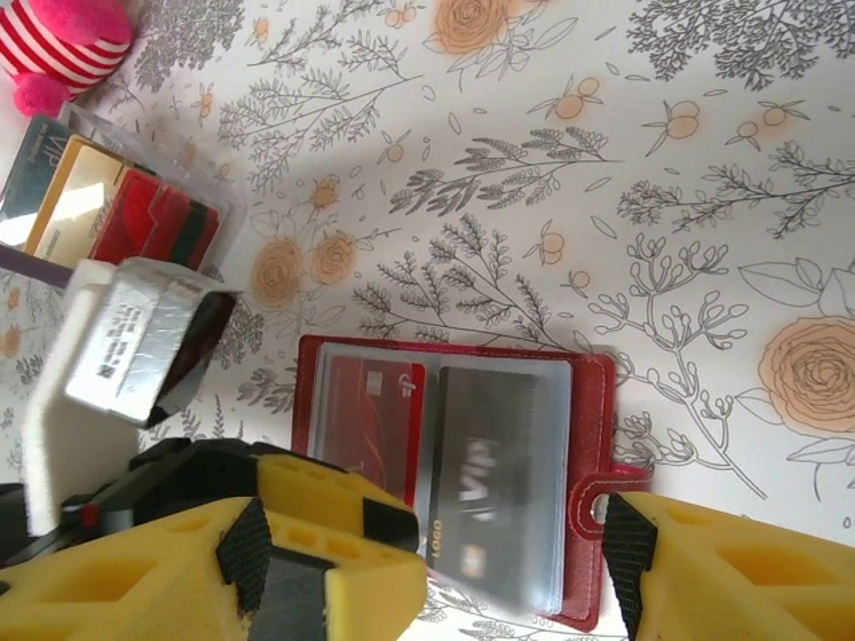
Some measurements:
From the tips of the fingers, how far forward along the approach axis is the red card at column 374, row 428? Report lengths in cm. Roughly 13.0 cm.
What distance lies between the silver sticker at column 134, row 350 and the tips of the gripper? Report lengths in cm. Around 9.3 cm, I'd say.
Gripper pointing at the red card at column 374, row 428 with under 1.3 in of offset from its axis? No
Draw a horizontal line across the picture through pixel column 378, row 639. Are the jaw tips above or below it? In the picture, the jaw tips are above pixel column 378, row 639.
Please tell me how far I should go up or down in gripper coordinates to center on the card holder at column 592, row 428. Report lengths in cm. Shift 5.0 cm down.
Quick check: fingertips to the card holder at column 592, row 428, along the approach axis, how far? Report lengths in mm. I'd say 94 mm.
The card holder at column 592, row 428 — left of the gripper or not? No
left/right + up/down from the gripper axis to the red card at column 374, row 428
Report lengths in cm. The gripper should go 2.7 cm left and 7.7 cm down.
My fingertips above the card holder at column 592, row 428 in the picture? No.
